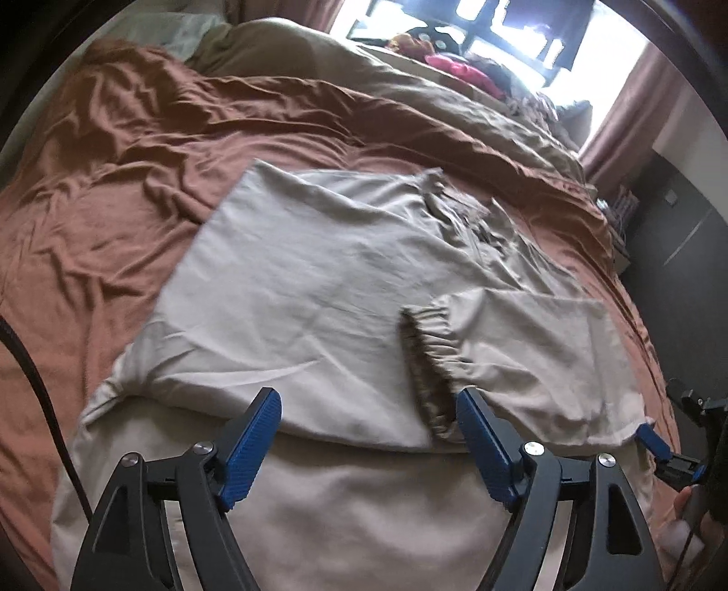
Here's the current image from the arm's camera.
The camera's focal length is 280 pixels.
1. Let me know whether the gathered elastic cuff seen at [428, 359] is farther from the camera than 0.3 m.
no
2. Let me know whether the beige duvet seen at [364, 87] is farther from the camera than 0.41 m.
yes
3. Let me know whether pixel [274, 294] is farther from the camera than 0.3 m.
no
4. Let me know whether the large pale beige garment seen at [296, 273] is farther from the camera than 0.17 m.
yes
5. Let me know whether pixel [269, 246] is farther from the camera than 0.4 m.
no
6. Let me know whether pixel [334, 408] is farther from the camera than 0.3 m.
no
